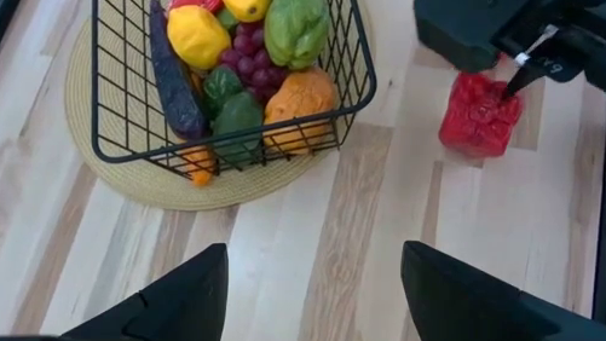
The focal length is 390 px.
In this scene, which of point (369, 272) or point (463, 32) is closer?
point (463, 32)

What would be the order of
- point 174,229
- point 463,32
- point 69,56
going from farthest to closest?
point 69,56 > point 174,229 > point 463,32

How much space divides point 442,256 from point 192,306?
5.9 cm

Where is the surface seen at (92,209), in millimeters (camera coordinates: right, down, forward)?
(-235, 44, 420)

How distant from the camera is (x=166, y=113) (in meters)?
0.371

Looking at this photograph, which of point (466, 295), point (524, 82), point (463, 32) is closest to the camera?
point (466, 295)

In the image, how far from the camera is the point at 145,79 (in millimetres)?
454

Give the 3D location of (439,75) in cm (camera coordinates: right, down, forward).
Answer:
(13.8, -9.6, 41.4)

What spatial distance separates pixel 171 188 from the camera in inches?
16.32

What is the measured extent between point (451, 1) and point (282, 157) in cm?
22.1

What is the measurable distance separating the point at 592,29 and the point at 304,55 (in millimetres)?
202

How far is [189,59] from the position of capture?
1.287ft

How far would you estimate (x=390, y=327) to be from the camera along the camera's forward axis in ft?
1.129

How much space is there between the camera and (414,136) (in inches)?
15.66

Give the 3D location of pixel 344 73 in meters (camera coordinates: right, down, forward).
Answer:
(0.043, -0.103, 0.427)

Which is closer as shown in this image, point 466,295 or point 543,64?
point 466,295

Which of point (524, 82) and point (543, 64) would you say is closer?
point (543, 64)

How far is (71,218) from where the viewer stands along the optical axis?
42.0cm

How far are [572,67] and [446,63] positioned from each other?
17.8cm

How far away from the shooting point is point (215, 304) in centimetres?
8.8

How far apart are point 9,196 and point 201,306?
1.607ft

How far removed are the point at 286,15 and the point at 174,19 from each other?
115 millimetres

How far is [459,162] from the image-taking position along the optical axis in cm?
38.3
